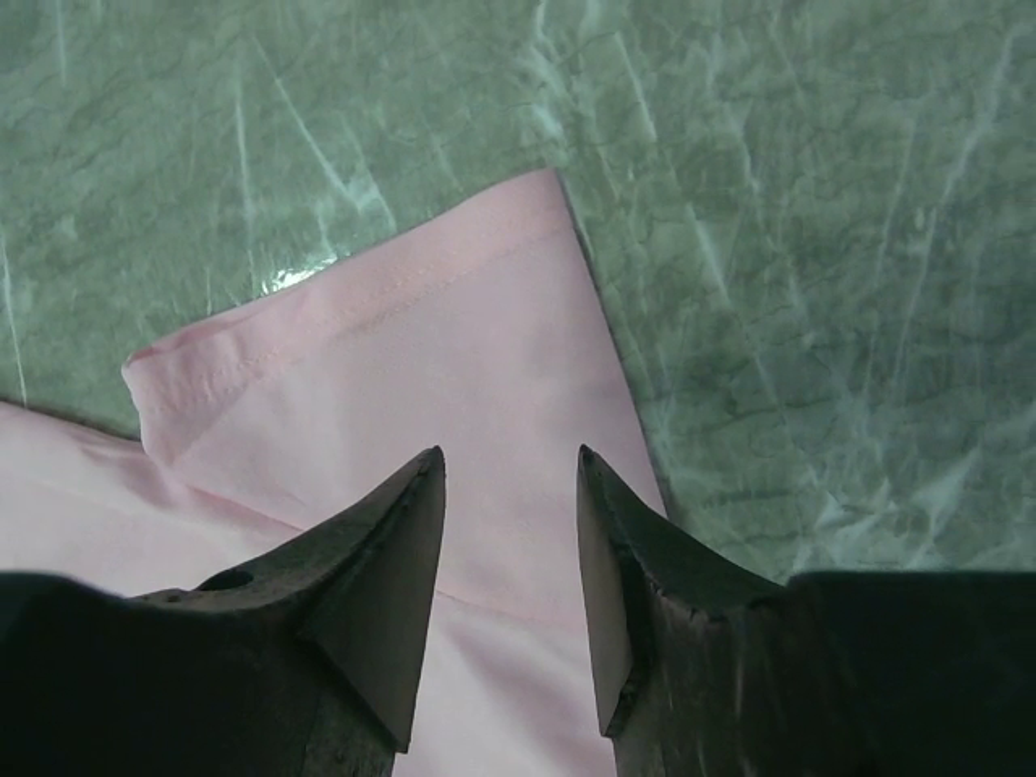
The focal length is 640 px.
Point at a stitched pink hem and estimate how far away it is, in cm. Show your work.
Location: (235, 347)
Edge pixels: (334, 266), (362, 326)
Size in the image = sqrt((362 - 334)^2 + (326 - 266)^2) = 66 px
Actual size ≈ 2.0 cm
Depth = focal length * actual size / size in the image = 640 * 2.0 / 66 = 19.4 cm
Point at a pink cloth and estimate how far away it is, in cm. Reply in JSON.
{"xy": [458, 339], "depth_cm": 18.6}
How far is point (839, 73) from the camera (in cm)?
14.0
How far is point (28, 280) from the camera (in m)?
0.234
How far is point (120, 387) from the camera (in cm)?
23.4
